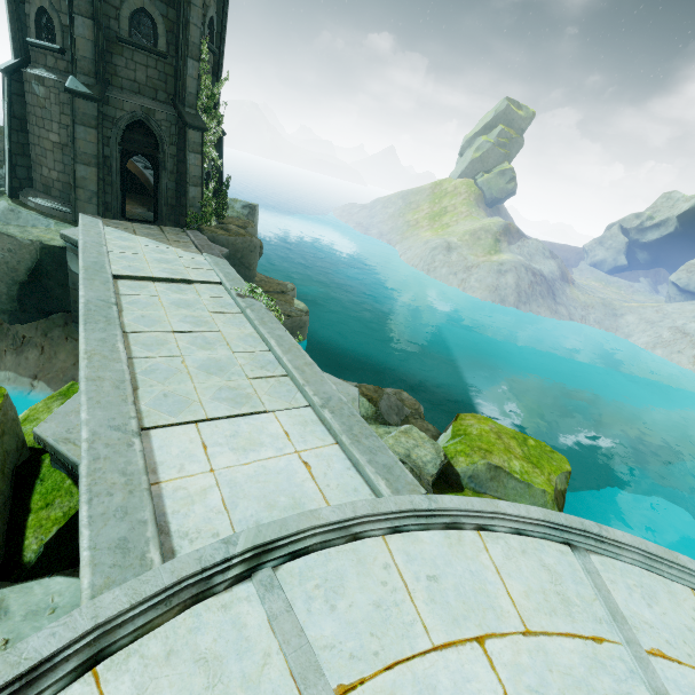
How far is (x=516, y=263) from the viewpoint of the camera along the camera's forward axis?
43.5 meters

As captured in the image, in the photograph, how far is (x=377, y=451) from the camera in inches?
232

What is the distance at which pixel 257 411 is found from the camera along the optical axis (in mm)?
6263

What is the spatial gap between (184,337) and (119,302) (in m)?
2.05

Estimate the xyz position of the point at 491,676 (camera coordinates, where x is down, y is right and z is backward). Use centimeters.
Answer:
(325, 142, -358)

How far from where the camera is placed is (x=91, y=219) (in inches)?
505

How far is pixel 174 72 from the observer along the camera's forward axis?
1336 cm

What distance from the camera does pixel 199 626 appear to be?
3.29 metres

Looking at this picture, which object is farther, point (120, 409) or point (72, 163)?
point (72, 163)

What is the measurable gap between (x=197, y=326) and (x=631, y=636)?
8.81 metres

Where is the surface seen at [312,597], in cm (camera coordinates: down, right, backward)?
(262, -37, -378)

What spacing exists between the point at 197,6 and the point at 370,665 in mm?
18206

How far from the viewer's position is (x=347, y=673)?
3275 millimetres

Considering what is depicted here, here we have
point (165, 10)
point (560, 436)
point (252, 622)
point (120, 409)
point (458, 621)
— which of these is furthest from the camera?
point (560, 436)

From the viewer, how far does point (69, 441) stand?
14.8 feet

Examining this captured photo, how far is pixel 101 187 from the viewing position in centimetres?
1310

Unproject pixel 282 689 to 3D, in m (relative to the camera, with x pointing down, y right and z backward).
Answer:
(2.92, -0.56, -3.05)

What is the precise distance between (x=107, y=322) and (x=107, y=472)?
4002mm

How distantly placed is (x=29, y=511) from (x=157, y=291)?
623 cm

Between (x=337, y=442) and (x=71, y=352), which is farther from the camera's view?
(x=71, y=352)

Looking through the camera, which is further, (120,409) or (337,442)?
(337,442)

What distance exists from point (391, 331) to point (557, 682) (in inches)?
1398

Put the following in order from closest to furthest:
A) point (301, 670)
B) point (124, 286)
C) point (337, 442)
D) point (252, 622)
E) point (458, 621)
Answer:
point (301, 670)
point (252, 622)
point (458, 621)
point (337, 442)
point (124, 286)
